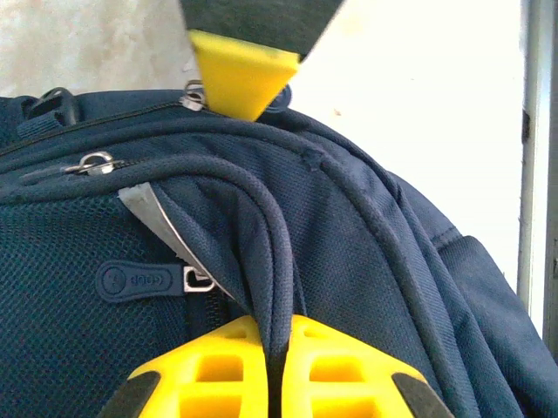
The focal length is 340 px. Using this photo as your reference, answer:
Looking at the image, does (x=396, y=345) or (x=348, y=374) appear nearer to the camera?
(x=348, y=374)

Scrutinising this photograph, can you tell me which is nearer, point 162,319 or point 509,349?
point 162,319

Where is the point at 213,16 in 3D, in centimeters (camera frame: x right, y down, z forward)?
(-1.5, -5.0, 8.7)

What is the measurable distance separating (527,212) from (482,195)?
0.03 m

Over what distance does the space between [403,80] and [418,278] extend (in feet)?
0.51

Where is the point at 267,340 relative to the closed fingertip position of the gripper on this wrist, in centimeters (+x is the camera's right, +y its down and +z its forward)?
(-0.2, -0.6, -1.8)

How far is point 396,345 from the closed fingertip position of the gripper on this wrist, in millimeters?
34

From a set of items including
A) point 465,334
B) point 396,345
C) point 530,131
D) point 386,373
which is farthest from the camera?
point 530,131

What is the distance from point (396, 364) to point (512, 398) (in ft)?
0.27

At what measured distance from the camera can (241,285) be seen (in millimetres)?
90

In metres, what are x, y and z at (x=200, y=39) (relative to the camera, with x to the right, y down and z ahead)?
(-0.020, -0.047, 0.092)

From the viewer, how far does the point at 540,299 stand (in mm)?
191

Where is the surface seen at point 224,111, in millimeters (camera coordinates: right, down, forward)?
(-18, -37, 126)

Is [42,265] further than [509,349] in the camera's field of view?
No

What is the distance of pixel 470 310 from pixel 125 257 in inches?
4.75

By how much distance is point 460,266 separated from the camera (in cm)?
14.3

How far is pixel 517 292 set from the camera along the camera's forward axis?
0.19 meters

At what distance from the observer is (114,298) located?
99mm

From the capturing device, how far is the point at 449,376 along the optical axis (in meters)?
0.10

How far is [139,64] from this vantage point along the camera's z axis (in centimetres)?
25.1

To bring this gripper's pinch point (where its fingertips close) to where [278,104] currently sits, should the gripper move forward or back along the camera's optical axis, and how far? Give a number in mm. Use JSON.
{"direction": "forward", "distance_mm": 37}

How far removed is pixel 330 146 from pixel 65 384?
0.380 feet

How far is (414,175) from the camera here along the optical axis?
0.21 m

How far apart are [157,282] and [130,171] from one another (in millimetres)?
33

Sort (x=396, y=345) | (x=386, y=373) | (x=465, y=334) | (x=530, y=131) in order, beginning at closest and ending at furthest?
(x=386, y=373) → (x=396, y=345) → (x=465, y=334) → (x=530, y=131)

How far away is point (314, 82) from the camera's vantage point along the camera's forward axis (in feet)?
0.74

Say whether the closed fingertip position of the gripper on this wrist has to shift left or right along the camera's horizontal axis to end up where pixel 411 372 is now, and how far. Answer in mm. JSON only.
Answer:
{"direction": "right", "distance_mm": 26}
